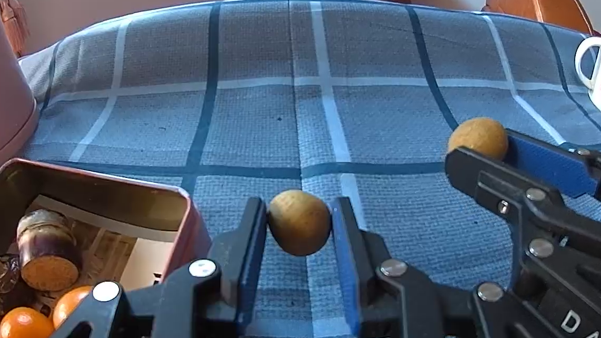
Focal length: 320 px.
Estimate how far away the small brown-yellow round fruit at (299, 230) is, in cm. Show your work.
Physical span ≈ 2.5 cm
Endpoints: (299, 190), (299, 256)
Span in the image = 256 − 190 = 66 px
Depth = focal length × physical span / span in the image = 320 × 2.5 / 66 = 12.1 cm
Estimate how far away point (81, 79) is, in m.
0.288
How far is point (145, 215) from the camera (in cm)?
16.2
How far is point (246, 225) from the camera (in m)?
0.100
